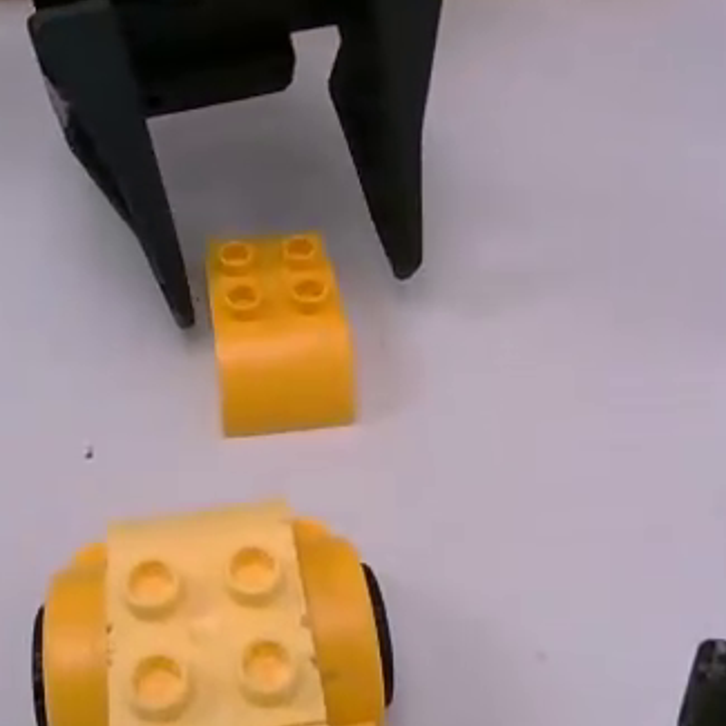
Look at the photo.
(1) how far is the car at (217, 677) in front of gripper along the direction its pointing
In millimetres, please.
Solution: Estimated 28 millimetres.
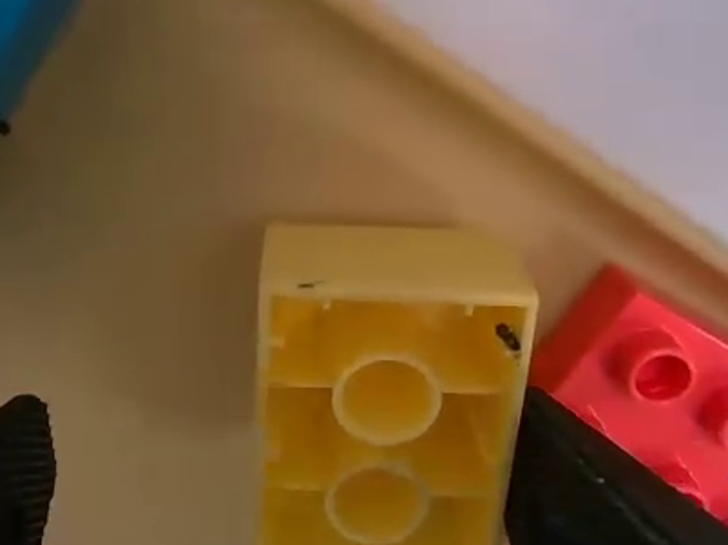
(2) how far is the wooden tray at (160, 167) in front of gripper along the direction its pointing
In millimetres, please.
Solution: Estimated 23 millimetres.
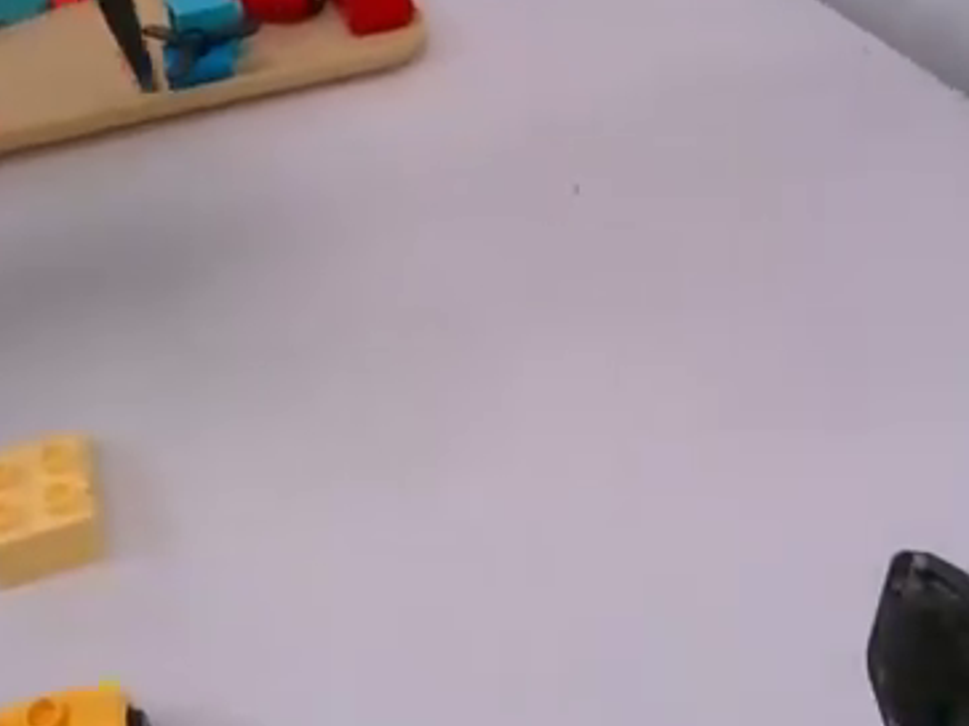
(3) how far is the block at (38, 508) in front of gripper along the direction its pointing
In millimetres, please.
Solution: Estimated 162 millimetres.
